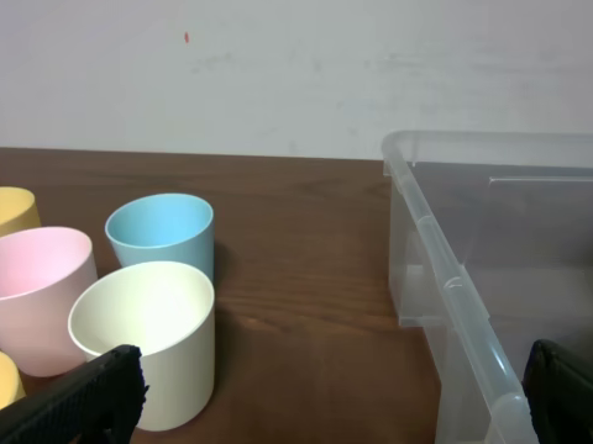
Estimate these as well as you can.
Q: Quick sanity check: the point at [377, 407] more than 400 millimeters out from the camera? Reply YES or NO.
A: NO
Q: Please estimate how far the point at [260, 398] lies from the point at [213, 381]. (Unit: mm) Use a full sentence.
A: Taking depth into account, the point at [260, 398] and the point at [213, 381] are 34 millimeters apart.
Q: Guess how far the point at [184, 112] is from the lens. (Unit: mm) Use a full sentence.
A: From the lens, the point at [184, 112] is about 601 millimeters away.
Q: Verify: the point at [260, 398] has smaller depth from the camera than the point at [248, 137]. Reply YES or NO.
A: YES
Q: please estimate depth for the point at [25, 271]
(Unit: mm) Use a full sentence.
A: The z-distance from the camera to the point at [25, 271] is 301 millimeters.
Q: How far into the scene is the point at [213, 381], counting from the camera in mm? Use a full sentence.
A: Seen from the camera, the point at [213, 381] lies at a depth of 273 millimeters.
Q: What distance is the point at [158, 424] from the camera at in mm? Use a full sentence.
A: Measured from the camera, the point at [158, 424] is 248 millimeters away.
